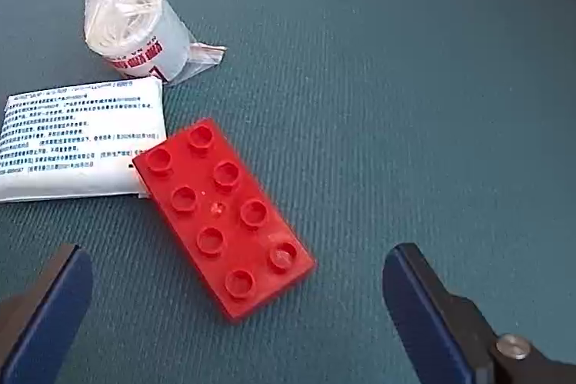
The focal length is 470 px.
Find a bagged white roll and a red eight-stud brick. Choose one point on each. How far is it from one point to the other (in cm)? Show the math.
Bagged white roll: pixel (134, 33), depth ≈ 18.9 cm
Red eight-stud brick: pixel (227, 229), depth ≈ 14.6 cm
Difference across the image ≈ 8.1 cm
Depth difference = 18.9 − 14.6 = 4.3 cm
Total distance = √(difference across the image² + depth difference²) = √(8.1² + 4.3²) = 9.2 cm
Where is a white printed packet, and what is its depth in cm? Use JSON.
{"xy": [77, 148], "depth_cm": 17.9}
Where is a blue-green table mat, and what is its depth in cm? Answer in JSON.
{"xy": [400, 64], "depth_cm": 21.9}
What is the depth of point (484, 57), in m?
0.22
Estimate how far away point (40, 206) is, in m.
0.18
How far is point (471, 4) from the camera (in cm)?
24.6
